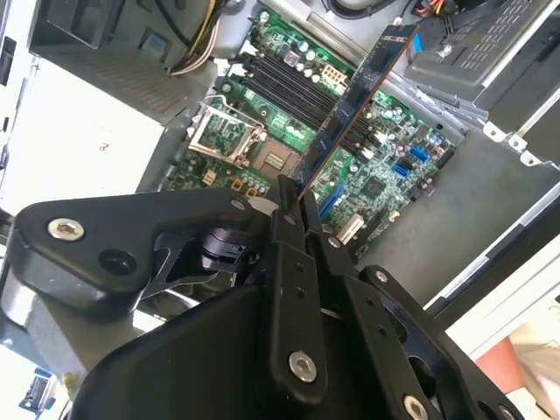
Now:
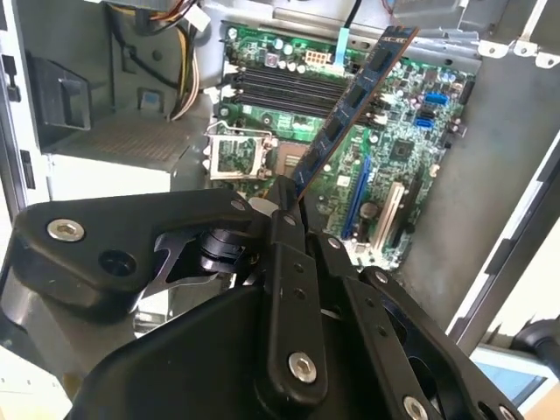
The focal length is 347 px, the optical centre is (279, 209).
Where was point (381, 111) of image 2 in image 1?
[370, 146]
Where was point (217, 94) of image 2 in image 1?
[225, 67]
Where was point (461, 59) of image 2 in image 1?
[450, 129]
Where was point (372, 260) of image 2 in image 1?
hidden
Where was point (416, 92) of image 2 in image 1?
[405, 141]
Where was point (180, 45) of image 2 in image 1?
[208, 5]
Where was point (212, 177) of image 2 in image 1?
[190, 146]
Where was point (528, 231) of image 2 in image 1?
[463, 296]
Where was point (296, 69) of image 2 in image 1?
[310, 76]
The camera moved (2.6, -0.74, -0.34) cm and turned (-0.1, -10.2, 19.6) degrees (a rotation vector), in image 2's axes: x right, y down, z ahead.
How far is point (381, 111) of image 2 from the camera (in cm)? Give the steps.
Same point in image 1: (370, 146)
Lens distortion: small
Corrected for the turn = (370, 146) rotated by (0.1, 10.2, -19.6) degrees = (410, 102)
Parallax in x = 410 - 381 = 29 px
Pixels from centre = 410 - 279 = 131 px
Depth = (focal length * move right - pixels from centre * move ahead) / parallax = (347 * 2.6 - 131 * (-0.34)) / 29 = (902.2 - (-44.54)) / 29 = 946.74 / 29 = 32.6 cm
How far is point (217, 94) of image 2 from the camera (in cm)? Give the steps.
Same point in image 1: (225, 67)
Lens distortion: small
Corrected for the turn = (225, 67) rotated by (0.1, 10.2, -19.6) degrees = (243, 85)
Parallax in x = 243 - 217 = 26 px
Pixels from centre = 243 - 279 = -36 px
Depth = (focal length * move right - pixels from centre * move ahead) / parallax = (347 * 2.6 - (-36) * (-0.34)) / 26 = (902.2 - 12.24) / 26 = 889.96 / 26 = 34.2 cm
